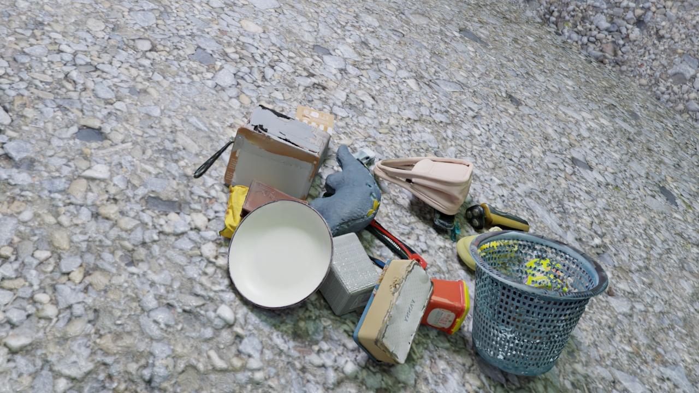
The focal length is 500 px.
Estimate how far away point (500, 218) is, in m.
1.18
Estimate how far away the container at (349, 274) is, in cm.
90.8
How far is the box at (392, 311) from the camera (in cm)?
84.8
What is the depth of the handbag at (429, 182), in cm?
120.3
